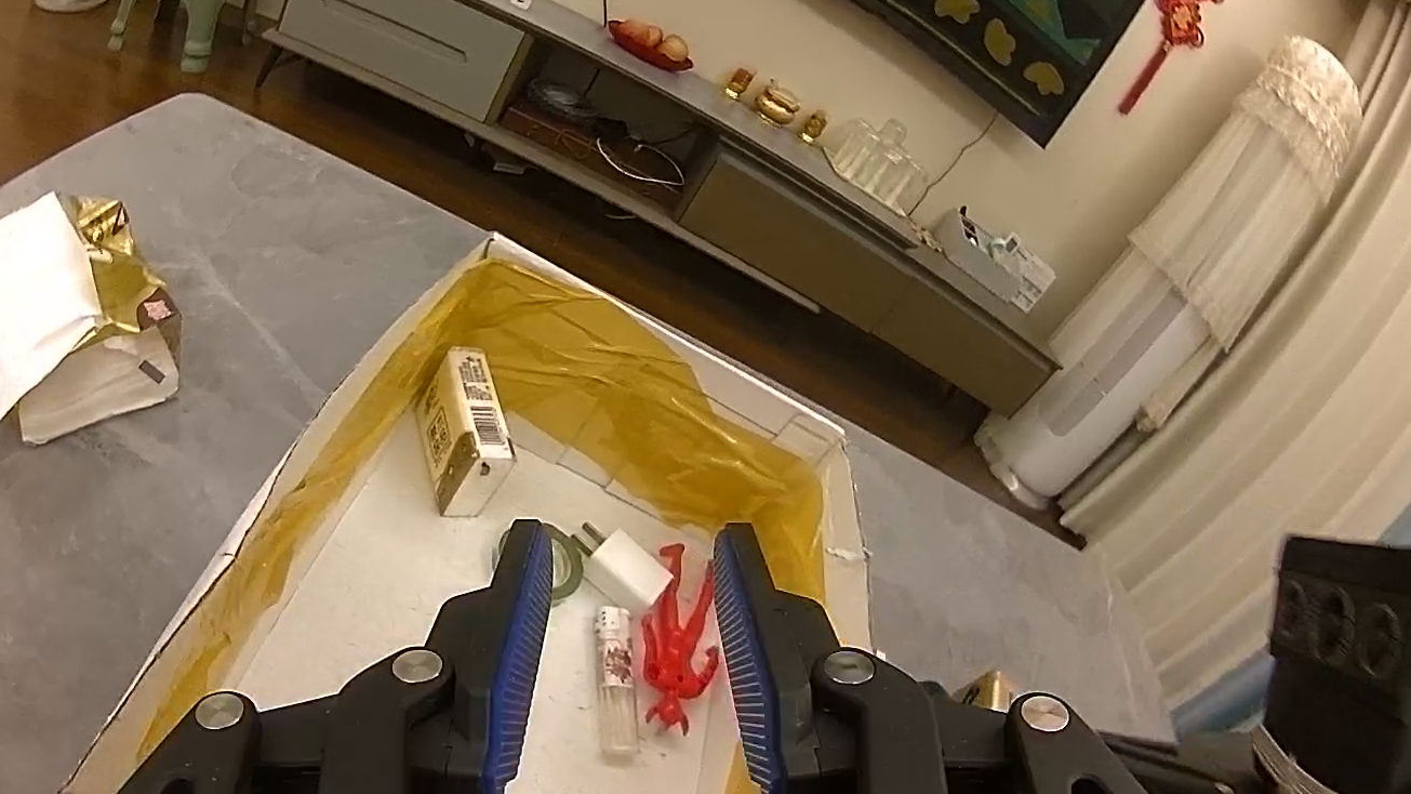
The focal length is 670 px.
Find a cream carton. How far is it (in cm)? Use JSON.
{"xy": [466, 431], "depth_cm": 31.6}
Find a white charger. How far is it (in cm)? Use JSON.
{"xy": [628, 566], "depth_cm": 34.2}
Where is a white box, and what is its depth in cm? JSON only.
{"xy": [265, 507], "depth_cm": 17.5}
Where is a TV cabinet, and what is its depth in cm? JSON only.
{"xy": [631, 111], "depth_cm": 168.2}
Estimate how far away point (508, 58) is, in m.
1.332
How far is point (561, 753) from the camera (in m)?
0.267
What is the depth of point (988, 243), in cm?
175.4
